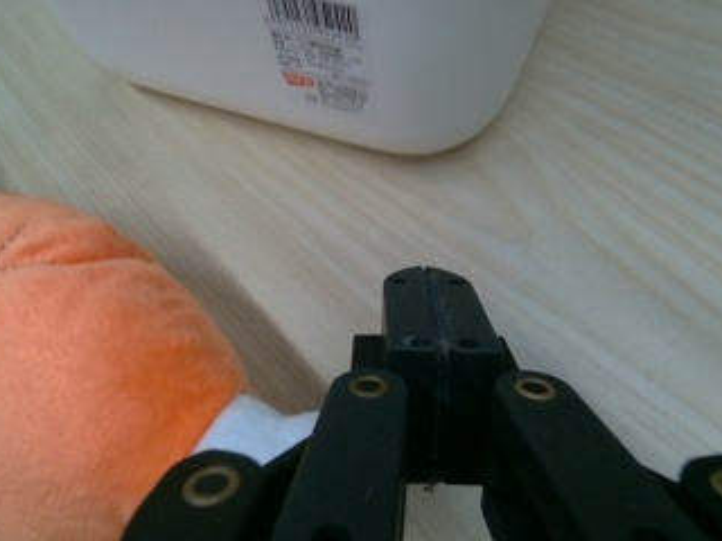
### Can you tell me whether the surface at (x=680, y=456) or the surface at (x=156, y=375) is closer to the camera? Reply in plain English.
Pretty sure it's the surface at (x=156, y=375).

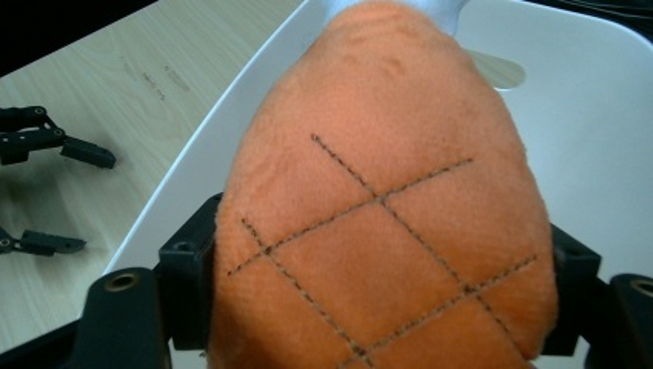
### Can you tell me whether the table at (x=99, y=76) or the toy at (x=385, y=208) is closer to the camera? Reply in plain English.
Pretty sure it's the toy.

